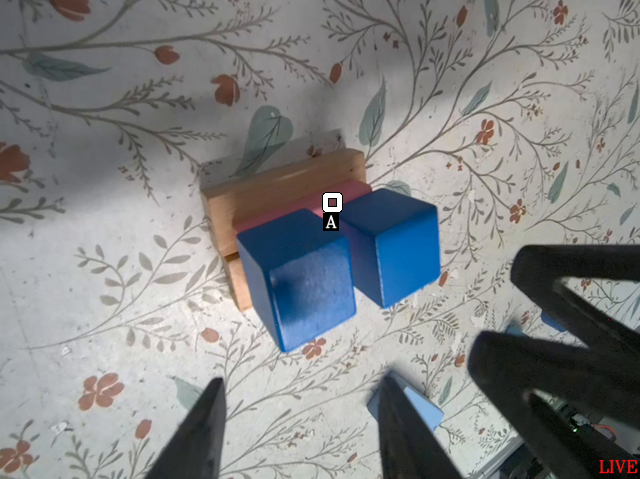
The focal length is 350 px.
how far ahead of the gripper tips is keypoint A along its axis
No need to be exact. About 7 cm.
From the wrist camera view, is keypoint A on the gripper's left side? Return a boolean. False
